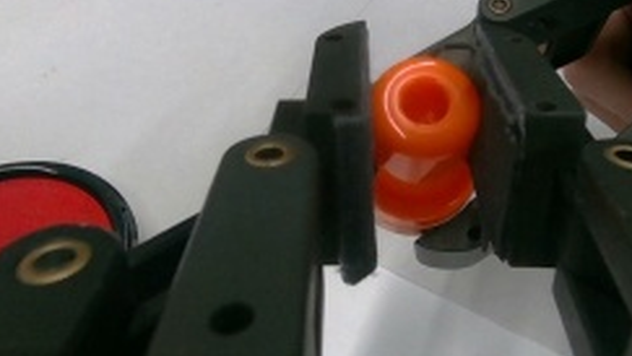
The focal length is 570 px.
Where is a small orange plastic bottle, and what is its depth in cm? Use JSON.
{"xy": [422, 94], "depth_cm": 10.6}
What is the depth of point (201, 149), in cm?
21.8
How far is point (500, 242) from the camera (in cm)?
9.2
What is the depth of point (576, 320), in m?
0.08
